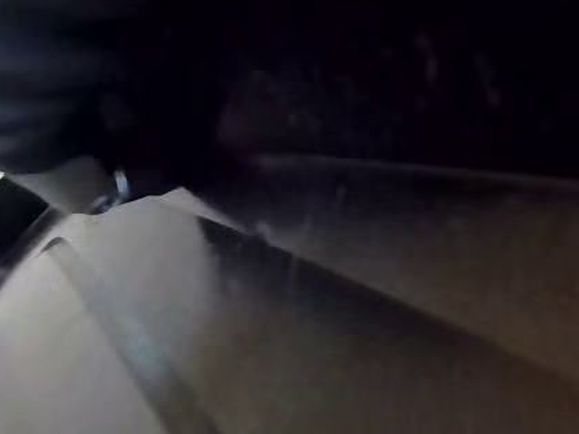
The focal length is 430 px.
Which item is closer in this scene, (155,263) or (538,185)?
(538,185)

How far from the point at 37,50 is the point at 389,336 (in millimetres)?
69

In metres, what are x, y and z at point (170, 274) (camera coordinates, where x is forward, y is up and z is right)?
(0.106, -0.014, -0.029)

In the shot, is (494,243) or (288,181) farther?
(288,181)

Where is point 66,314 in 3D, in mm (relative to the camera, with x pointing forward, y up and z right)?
(123, -28, -63)

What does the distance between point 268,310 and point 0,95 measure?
58 millimetres

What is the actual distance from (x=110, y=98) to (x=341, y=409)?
0.227ft

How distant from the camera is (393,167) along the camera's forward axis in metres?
0.081

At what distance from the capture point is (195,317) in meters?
0.093

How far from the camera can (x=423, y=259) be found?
6.9 centimetres

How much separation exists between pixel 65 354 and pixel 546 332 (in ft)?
0.358

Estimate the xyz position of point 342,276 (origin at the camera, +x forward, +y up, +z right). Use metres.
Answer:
(0.076, -0.010, 0.009)

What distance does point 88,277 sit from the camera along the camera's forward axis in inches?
4.98

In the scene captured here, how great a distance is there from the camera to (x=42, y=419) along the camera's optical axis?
0.105 meters

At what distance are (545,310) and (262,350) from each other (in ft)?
0.145

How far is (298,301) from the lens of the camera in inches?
3.12

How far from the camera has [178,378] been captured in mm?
86

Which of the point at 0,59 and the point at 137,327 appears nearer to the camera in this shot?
the point at 0,59

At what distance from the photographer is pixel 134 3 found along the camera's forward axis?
6.7 cm

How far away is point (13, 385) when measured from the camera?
0.120m

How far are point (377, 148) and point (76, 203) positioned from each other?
68mm
